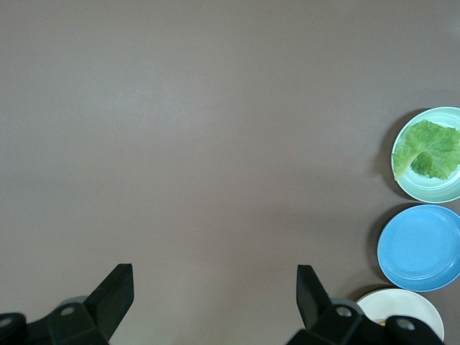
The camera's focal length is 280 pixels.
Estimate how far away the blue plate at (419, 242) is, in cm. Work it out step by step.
Actual size: about 19.4 cm
Edges: (418, 205), (418, 291)
Size in pixels = 291 - 205 = 86 px
Distance from the camera = focal length * actual size / size in pixels = 280 * 19.4 / 86 = 63.2 cm
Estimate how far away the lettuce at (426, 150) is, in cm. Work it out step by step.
Actual size: about 11.8 cm
Edges: (426, 120), (426, 176)
Size in pixels = 176 - 120 = 56 px
Distance from the camera = focal length * actual size / size in pixels = 280 * 11.8 / 56 = 59.0 cm
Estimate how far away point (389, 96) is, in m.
0.58
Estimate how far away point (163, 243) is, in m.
0.64
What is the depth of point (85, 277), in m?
0.66
